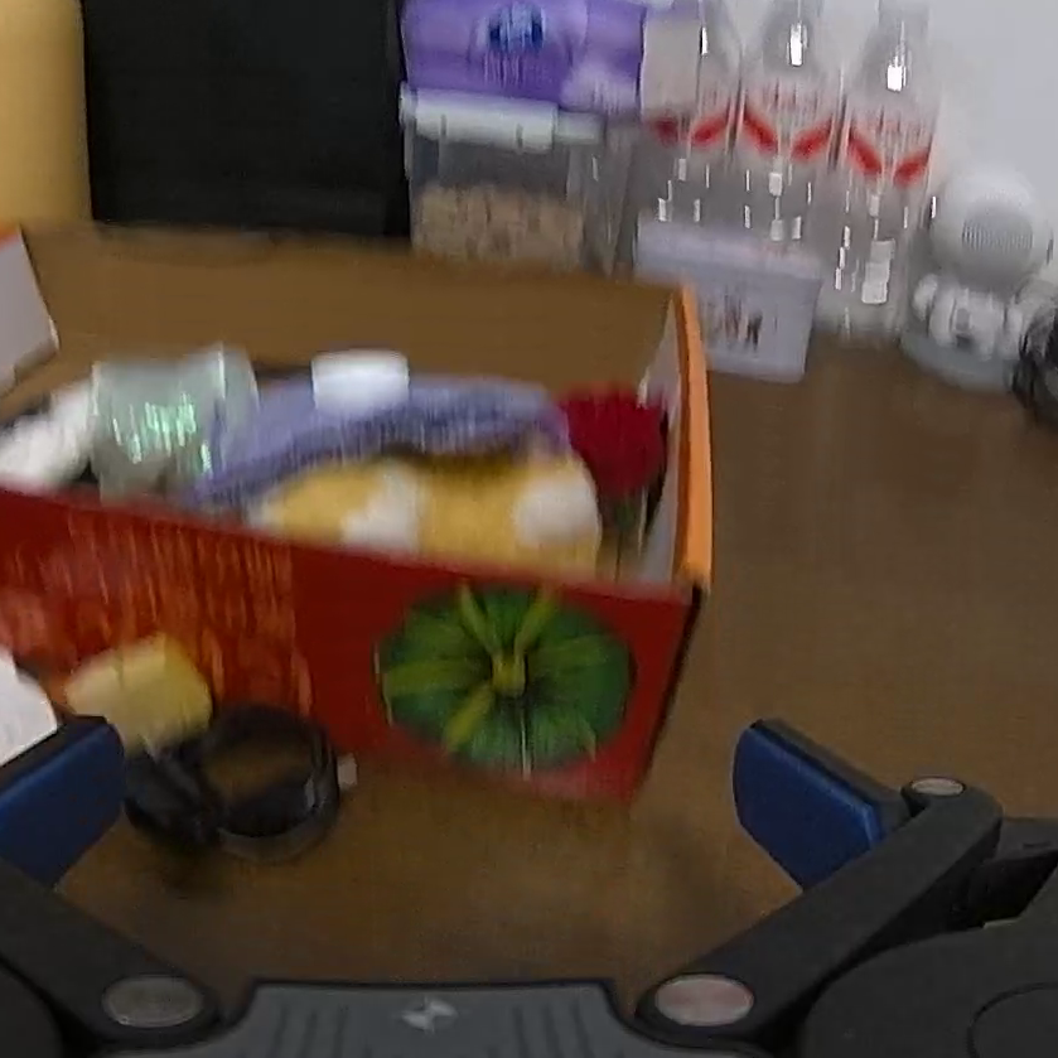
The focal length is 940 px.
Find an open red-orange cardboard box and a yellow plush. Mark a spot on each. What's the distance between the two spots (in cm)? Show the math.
Open red-orange cardboard box: at (179, 579), depth ~ 21.7 cm
Yellow plush: at (431, 510), depth ~ 24.0 cm
Gap across the image ~ 6.2 cm
Depth gap = 24.0 - 21.7 = 2.3 cm
Distance = sqrt(gap across the image**2 + depth gap**2) = sqrt(6.2**2 + 2.3**2) = 6.6 cm
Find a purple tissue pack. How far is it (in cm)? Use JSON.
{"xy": [520, 37], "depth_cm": 43.3}
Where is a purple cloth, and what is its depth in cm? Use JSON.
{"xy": [419, 415], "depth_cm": 23.5}
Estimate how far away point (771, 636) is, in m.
0.294
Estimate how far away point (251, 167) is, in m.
0.537
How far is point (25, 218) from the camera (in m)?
0.468
